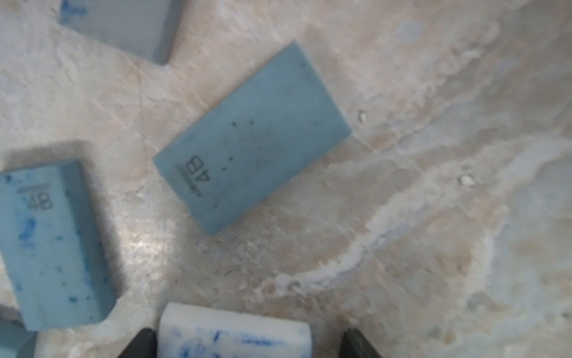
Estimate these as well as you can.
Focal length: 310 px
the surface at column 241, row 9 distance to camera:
3.0 in
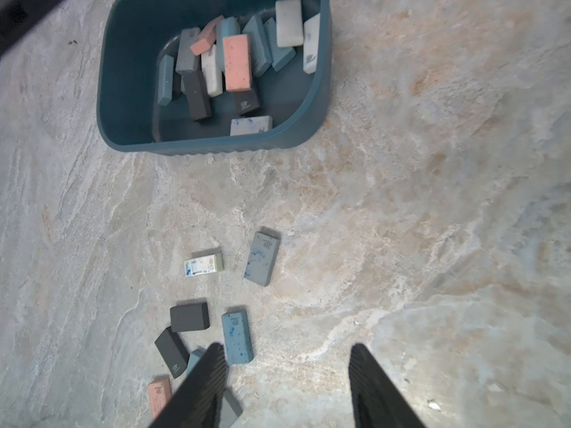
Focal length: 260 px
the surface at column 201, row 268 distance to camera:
10.9 in
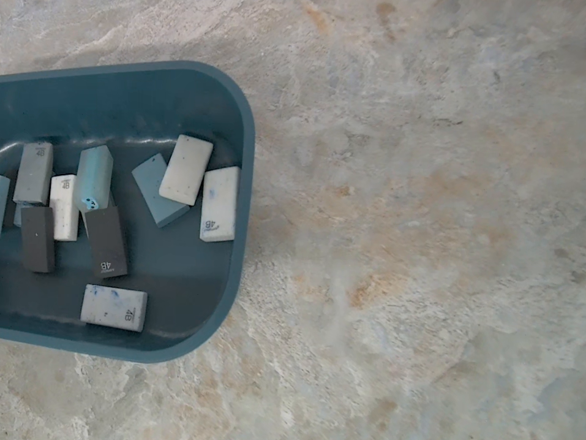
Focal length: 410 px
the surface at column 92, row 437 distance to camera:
9.4 in
